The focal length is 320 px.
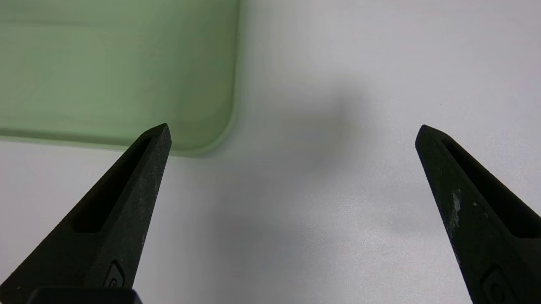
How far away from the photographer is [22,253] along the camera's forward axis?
245 millimetres

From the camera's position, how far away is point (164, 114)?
0.221m

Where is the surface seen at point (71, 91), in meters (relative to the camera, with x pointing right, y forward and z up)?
(-0.146, 0.231, 0.044)

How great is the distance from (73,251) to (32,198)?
225 mm

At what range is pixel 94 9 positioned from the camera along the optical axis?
0.737 ft

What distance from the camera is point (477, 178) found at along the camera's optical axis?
0.296ft

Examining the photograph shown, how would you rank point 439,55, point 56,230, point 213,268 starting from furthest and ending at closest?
point 213,268 → point 439,55 → point 56,230

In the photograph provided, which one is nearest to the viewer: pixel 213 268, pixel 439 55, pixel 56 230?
pixel 56 230

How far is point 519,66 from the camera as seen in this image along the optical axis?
7.57 inches

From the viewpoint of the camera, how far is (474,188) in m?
0.085

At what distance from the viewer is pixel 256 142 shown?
0.216 metres

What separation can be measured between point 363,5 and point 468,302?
19.8 cm

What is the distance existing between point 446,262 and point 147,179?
0.191 metres

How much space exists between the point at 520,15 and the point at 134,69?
0.247 m

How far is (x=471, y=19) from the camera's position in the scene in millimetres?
195

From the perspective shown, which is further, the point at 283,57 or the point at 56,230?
the point at 283,57

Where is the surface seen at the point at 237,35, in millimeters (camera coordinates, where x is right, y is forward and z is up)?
(-22, 212, 77)

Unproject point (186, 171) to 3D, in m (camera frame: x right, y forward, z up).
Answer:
(-0.059, 0.224, -0.014)

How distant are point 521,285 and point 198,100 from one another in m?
0.192

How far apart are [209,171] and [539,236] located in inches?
7.09

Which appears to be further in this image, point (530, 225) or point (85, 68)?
point (85, 68)

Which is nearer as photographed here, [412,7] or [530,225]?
[530,225]

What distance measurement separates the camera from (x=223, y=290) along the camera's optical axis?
8.82 inches
